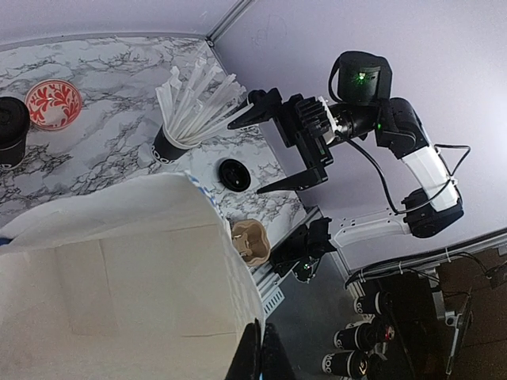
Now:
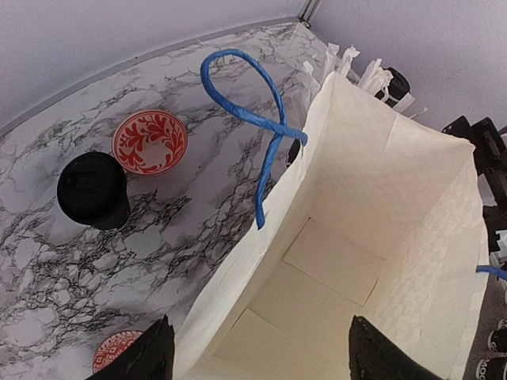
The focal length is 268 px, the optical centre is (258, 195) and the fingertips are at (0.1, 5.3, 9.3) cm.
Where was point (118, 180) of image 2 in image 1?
[24, 122]
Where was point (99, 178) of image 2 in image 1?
[11, 116]
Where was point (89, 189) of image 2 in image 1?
[2, 122]
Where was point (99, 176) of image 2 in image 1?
[12, 114]
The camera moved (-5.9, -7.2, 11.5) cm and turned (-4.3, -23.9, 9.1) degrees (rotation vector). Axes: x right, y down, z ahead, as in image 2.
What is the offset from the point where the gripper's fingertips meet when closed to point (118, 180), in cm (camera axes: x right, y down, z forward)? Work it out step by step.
Same point in image 1: (24, 122)
Lens distortion: too large to triangulate
Depth by eye: about 27.5 cm
Right of the camera: about -15.9 cm
Down from the camera: about -1.7 cm
From the fingertips = (right, down, depth) - fingertips = (-15.9, -1.7, 27.5) - (0.1, 5.3, 9.3) = (-16.0, -7.0, 18.2) cm
Between the fingers? no
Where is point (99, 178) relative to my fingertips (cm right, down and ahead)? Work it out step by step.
Same point in image 1: (11, 116)
Lens distortion: too large to triangulate
Depth by eye: about 26.5 cm
Right of the camera: about -17.9 cm
Down from the camera: about -1.9 cm
From the fingertips = (right, down, depth) - fingertips = (-17.9, -1.9, 26.5) - (0.1, 5.3, 9.3) = (-18.0, -7.2, 17.2) cm
Between the fingers? no
